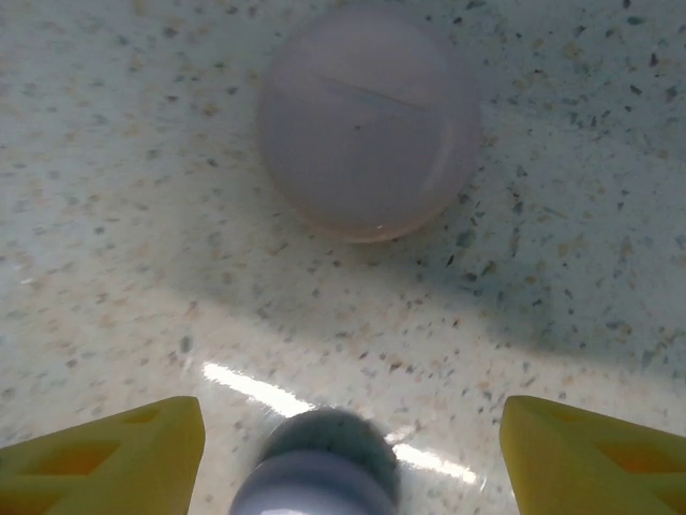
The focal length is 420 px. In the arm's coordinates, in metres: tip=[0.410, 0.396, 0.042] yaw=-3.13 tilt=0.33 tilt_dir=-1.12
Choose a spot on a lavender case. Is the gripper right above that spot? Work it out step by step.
Lavender case: at (316, 476)
Spot straight below the gripper: (363, 371)
Offset right in the picture ~ -0.011 m
Offset up in the picture ~ -0.023 m
Picture right, in the arm's axes = (cos(yaw), sin(yaw)) = (cos(-3.13), sin(-3.13)) = (-1.000, -0.012)
Picture up, in the arm's axes = (-sin(yaw), cos(yaw)) = (0.012, -1.000)
Move = offset right * picture right + offset up * picture up = -0.011 * (-1.000, -0.012) + (-0.023) * (0.012, -1.000) = (0.011, 0.023) m
Target = tip + move = (0.410, 0.396) + (0.011, 0.023) = (0.421, 0.419) m
Length of the move = sqrt(0.011**2 + 0.023**2) = 0.025 m
Lined up (within 0.02 m)? 0.025 >= 0.02, so no
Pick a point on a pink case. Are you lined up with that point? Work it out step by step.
Pink case: at (370, 119)
Spot straight below the gripper: (363, 371)
Offset right in the picture ~ 0.004 m
Offset up in the picture ~ 0.064 m
Picture right, in the arm's axes = (cos(yaw), sin(yaw)) = (cos(-3.13), sin(-3.13)) = (-1.000, -0.012)
Picture up, in the arm's axes = (-sin(yaw), cos(yaw)) = (0.012, -1.000)
Move = offset right * picture right + offset up * picture up = 0.004 * (-1.000, -0.012) + 0.064 * (0.012, -1.000) = (-0.003, -0.064) m
Target = tip + move = (0.410, 0.396) + (-0.003, -0.064) = (0.407, 0.332) m
Length of the move = sqrt((-0.003)**2 + (-0.064)**2) = 0.064 m
Lined up (within 0.02 m)? 0.064 >= 0.02, so no
